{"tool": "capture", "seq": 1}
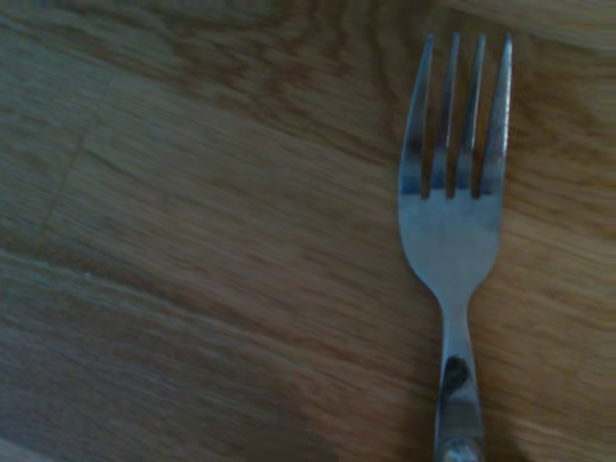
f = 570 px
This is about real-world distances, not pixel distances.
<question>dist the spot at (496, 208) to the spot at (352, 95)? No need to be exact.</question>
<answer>2 inches</answer>
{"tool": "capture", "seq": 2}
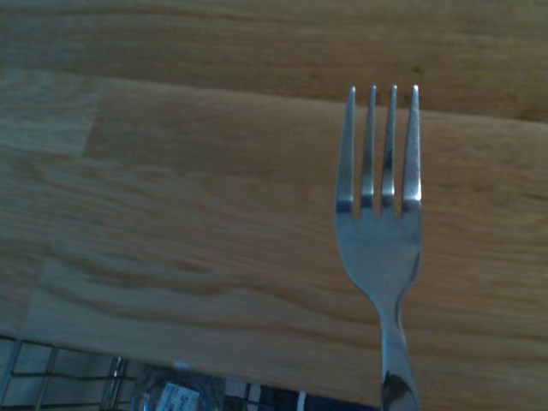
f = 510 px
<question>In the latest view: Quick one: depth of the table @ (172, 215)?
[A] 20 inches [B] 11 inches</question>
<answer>[B]</answer>
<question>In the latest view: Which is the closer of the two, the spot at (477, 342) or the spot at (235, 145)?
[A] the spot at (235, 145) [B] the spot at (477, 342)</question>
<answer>[B]</answer>
